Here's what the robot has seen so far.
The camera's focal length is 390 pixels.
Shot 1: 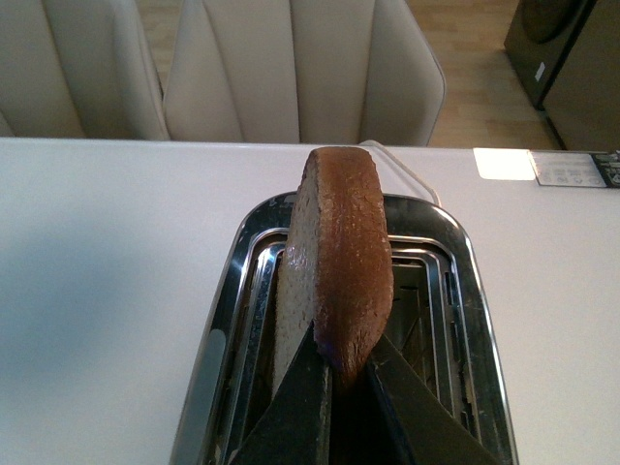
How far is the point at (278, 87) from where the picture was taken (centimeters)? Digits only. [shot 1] 71.9
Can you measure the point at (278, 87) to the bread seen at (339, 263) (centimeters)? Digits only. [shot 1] 70.1
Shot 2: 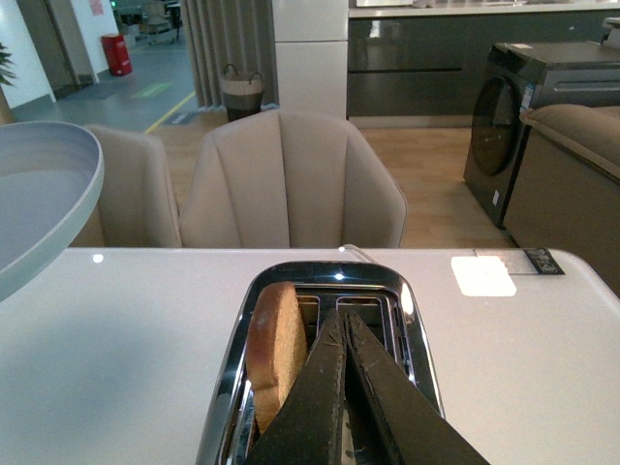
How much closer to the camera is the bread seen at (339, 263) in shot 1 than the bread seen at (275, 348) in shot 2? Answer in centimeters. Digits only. 15.5
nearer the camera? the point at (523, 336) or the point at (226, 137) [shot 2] point at (523, 336)
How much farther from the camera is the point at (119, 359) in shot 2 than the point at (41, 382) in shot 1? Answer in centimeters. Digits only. 14.1
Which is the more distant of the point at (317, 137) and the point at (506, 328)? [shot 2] point at (317, 137)
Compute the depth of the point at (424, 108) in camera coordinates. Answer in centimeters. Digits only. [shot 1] 68.1
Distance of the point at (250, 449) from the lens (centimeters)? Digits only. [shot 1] 5.8
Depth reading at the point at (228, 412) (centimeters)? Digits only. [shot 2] 24.5
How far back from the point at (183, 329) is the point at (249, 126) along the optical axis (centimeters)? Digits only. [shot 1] 32.9
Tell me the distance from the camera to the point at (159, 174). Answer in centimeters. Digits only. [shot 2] 78.1
